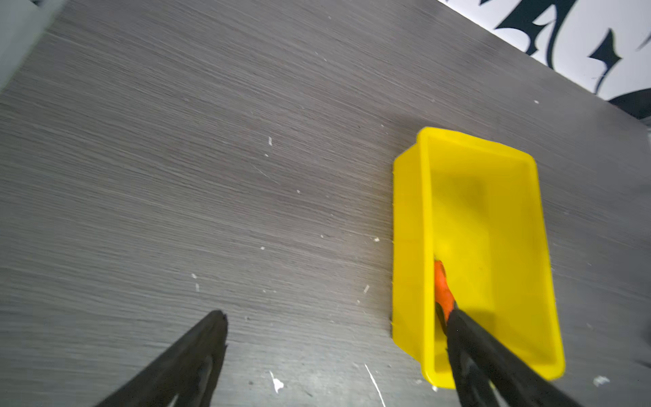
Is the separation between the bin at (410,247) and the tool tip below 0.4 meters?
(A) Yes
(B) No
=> A
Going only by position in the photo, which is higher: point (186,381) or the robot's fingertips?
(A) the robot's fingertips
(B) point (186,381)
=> A
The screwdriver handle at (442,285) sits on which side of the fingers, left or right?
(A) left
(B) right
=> B
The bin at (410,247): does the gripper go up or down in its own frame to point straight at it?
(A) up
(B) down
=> B
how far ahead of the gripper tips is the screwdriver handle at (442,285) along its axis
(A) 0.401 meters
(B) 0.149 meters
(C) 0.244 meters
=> B
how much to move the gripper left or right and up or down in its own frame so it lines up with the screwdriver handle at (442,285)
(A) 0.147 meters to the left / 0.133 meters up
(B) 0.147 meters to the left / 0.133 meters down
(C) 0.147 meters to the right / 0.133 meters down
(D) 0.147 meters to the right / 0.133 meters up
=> C
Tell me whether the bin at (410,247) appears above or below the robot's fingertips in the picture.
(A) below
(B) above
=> B
